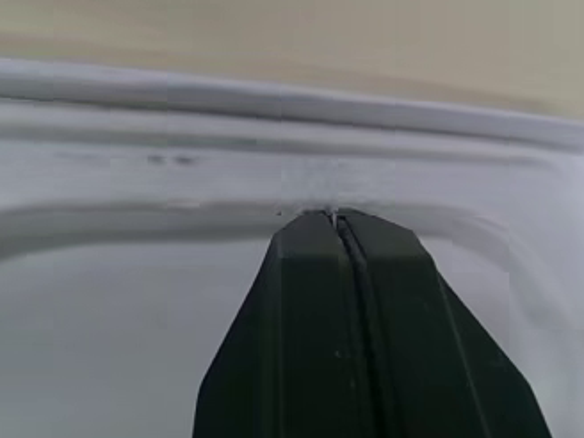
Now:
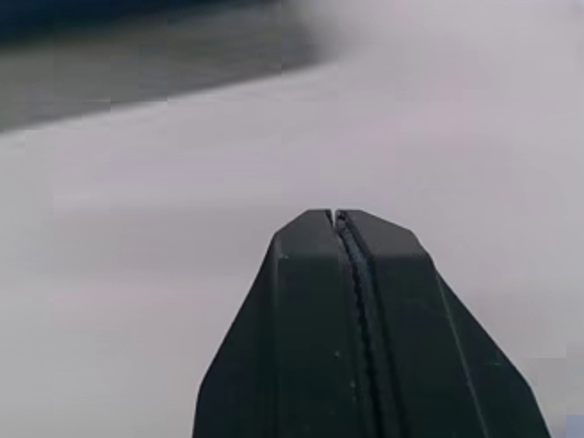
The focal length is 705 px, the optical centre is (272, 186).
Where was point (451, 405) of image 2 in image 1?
on the gripper
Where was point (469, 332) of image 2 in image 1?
on the gripper
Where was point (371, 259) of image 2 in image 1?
on the gripper
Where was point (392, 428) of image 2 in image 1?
on the gripper
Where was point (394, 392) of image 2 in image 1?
on the gripper
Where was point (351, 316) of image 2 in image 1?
on the gripper
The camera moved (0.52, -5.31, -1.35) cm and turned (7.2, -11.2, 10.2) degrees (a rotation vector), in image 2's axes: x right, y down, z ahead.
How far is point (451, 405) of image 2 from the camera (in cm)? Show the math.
Same point in image 1: it moves with the camera, so can't triangulate
Estimated depth ≈ 6.1 cm
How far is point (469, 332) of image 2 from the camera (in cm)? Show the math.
Same point in image 1: it moves with the camera, so can't triangulate
Estimated depth ≈ 7.1 cm
